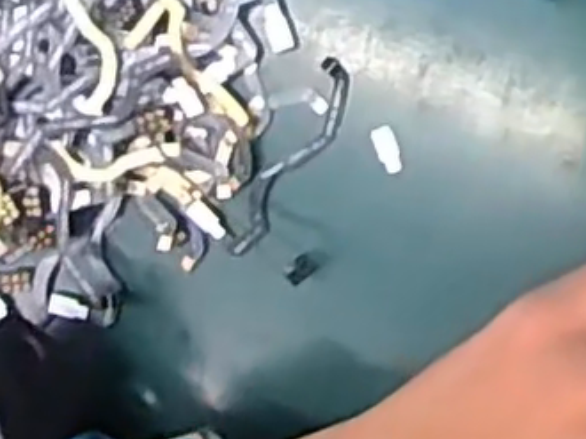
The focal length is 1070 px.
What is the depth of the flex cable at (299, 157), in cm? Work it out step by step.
Opposite edges: (346, 68), (234, 254)
True size: about 5.3 cm
Size in pixels = sqrt((346 - 234)^2 + (254 - 68)^2) = 217 px
Depth = focal length * true size / size in pixels = 1070 * 5.3 / 217 = 26.1 cm
